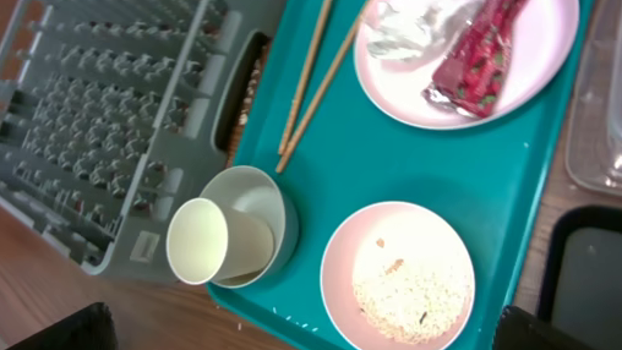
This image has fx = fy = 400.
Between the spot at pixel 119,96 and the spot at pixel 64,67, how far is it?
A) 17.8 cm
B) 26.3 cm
A
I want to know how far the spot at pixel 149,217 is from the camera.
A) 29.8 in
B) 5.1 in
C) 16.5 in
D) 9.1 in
C
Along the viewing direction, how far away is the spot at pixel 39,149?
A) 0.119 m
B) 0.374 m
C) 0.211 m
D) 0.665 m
D
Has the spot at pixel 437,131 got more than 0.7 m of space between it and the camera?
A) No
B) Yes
A
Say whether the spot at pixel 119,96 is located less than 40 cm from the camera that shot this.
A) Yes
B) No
B
